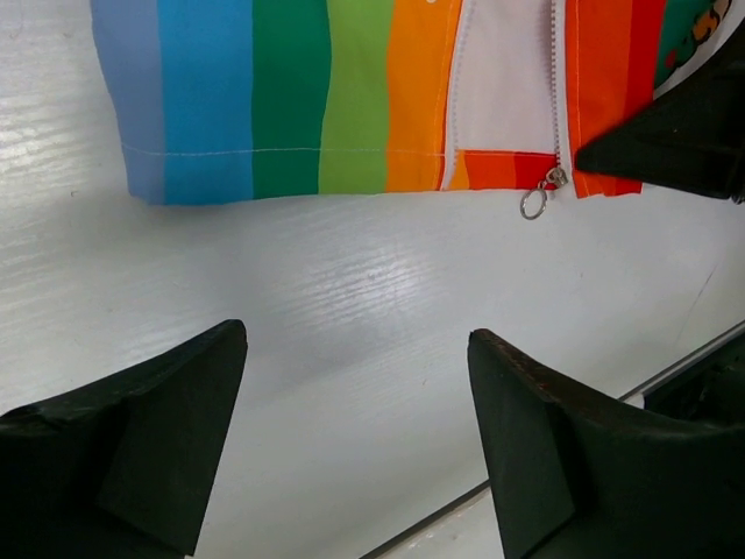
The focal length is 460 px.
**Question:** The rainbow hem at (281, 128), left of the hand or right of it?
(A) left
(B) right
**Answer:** A

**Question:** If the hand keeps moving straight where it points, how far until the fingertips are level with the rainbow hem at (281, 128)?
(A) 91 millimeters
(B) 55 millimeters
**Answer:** A

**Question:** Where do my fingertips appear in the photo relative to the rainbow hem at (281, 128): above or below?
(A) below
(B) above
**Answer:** A

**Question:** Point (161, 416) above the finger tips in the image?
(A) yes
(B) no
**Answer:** B

